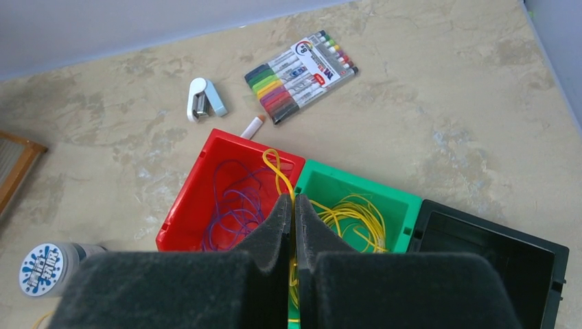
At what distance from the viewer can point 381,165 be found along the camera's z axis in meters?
0.378

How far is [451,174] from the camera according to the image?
35.9cm

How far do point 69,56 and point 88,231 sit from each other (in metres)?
0.337

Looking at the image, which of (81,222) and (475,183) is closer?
(475,183)

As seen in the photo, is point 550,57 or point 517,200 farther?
point 550,57

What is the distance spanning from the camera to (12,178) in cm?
45.3

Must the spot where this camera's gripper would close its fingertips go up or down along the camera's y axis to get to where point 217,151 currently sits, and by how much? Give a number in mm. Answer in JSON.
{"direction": "up", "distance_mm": 36}

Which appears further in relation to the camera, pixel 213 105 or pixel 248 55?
pixel 248 55

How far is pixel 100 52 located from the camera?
0.535 m

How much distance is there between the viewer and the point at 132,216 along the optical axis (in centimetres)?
42.1

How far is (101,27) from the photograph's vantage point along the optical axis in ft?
1.593

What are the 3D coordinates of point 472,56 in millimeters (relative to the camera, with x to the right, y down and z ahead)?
(240, -154, 402)

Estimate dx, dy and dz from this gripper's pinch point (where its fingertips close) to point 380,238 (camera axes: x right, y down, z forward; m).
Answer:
(0.083, 0.053, 0.140)

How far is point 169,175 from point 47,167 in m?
0.226

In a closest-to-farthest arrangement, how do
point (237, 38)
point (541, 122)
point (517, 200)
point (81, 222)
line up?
point (517, 200) → point (541, 122) → point (81, 222) → point (237, 38)

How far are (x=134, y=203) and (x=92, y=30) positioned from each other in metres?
0.306

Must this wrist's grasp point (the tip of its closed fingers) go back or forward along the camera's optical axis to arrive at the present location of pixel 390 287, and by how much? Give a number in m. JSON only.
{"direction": "back", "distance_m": 0.118}

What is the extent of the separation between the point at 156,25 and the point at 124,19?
0.154ft

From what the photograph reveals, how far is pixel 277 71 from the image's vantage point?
0.440 meters

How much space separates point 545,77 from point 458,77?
10.2cm

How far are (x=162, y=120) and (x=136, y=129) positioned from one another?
0.045 m

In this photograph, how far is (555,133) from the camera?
1.152 feet

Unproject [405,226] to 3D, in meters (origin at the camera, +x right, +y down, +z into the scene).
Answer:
(0.101, 0.053, 0.274)

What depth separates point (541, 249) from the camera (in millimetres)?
249

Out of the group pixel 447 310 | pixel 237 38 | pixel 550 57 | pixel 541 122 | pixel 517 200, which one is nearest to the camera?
pixel 447 310

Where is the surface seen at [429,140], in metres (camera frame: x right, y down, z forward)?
(0.169, -0.036, 0.376)

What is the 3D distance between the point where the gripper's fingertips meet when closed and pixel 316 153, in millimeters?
253
